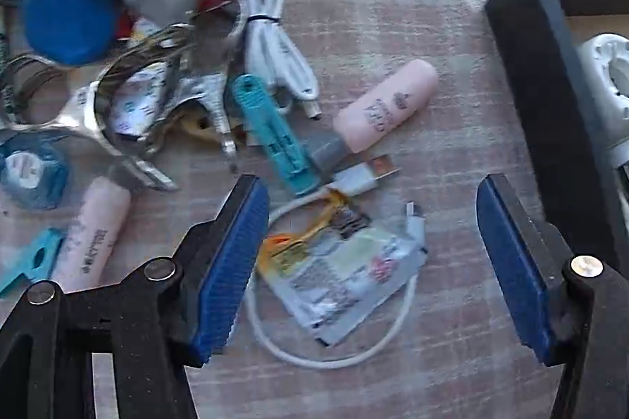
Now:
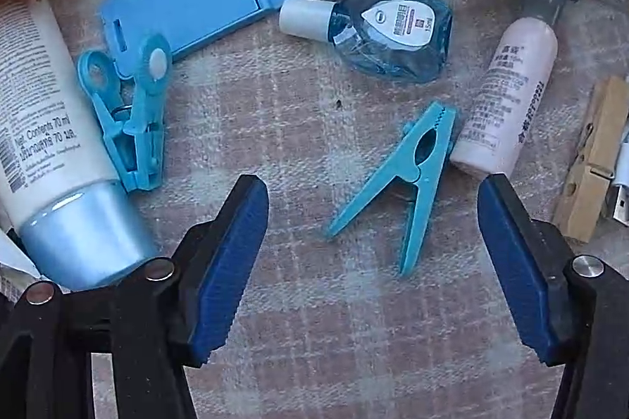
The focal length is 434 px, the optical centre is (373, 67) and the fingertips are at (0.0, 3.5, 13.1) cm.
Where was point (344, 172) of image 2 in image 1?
[7, 259]
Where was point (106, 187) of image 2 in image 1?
out of view
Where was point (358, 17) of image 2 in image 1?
[5, 159]
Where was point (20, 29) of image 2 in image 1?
out of view
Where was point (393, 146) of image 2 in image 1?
[27, 250]
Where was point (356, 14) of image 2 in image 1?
[6, 156]
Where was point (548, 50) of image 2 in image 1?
[112, 204]
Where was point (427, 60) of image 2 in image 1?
[39, 198]
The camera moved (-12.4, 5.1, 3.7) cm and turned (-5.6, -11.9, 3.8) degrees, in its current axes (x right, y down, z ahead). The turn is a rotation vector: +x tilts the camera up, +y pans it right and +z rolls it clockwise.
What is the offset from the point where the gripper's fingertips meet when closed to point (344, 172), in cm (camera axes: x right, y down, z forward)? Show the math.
Match in image 1: (7, 259)
Lens distortion: too large to triangulate
Depth by eye ≈ 13.7 cm
Right of the camera = (x - centre x) · depth / focal length = (344 - 373) · 13.7 / 434 = -0.9 cm
Down from the camera = (y - centre y) · depth / focal length = (172 - 67) · 13.7 / 434 = 3.3 cm
From the fingertips = (right, down, depth) - fingertips = (-0.9, 3.3, 13.7) - (0.0, 3.5, 13.1) = (-0.9, -0.2, 0.6) cm
Would closing now pinch that exact spot? maybe
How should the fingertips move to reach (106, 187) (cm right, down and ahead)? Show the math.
Match in image 1: out of view, so can't triangulate
Depth by eye ≈ 11.4 cm
Right of the camera ≈ -8.4 cm
Down from the camera ≈ 3.8 cm
From the fingertips = (right, down, depth) - fingertips = (-8.4, 3.8, 11.4) - (0.0, 3.5, 13.1) = (-8.4, 0.3, -1.7) cm
Would closing now pinch that exact spot? no
